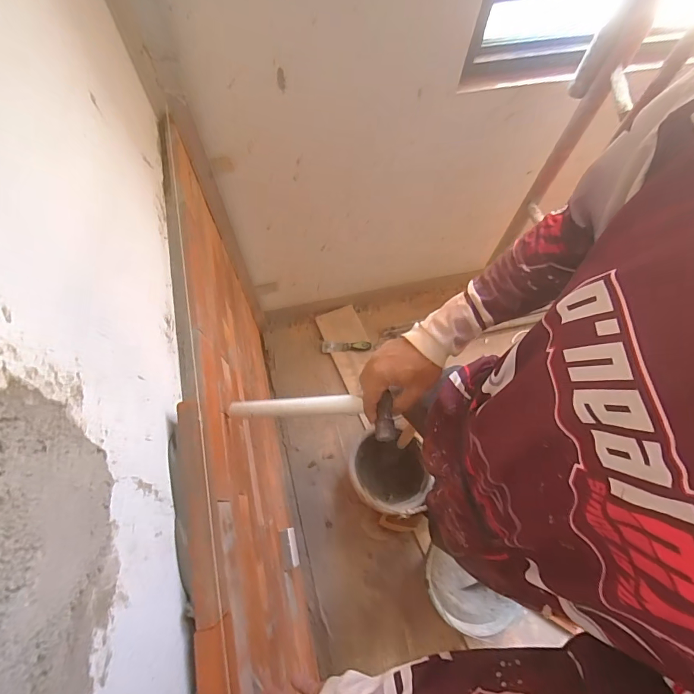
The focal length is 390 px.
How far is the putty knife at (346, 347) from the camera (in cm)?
149.8
